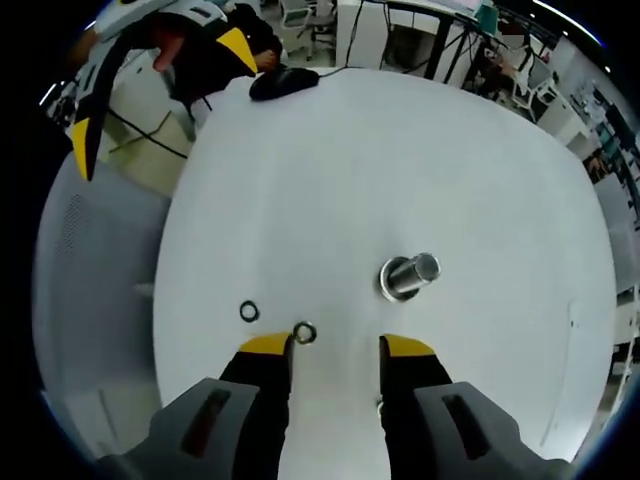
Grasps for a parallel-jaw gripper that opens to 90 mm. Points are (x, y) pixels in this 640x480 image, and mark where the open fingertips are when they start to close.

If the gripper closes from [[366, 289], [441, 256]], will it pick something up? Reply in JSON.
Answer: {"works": true}

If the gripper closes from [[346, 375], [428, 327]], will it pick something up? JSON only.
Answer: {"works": false, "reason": "misses"}

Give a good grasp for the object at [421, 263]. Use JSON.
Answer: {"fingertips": [[370, 299], [440, 254]]}

